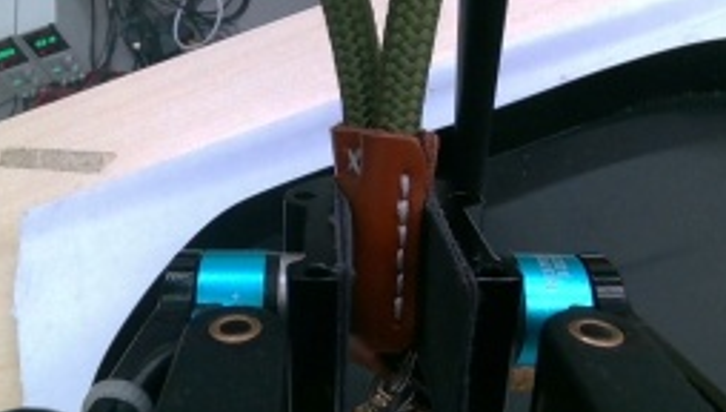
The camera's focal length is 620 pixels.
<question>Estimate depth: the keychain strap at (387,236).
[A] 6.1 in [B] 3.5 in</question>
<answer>[B] 3.5 in</answer>
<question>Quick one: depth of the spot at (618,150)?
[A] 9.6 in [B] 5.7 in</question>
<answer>[A] 9.6 in</answer>
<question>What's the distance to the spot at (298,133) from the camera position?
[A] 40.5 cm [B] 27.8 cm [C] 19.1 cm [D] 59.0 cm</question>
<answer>[B] 27.8 cm</answer>
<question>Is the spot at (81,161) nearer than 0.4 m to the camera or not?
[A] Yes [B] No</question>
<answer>[A] Yes</answer>
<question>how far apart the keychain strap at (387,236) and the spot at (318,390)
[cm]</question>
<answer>2.3 cm</answer>
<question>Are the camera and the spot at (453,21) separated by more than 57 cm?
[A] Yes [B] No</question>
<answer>[B] No</answer>
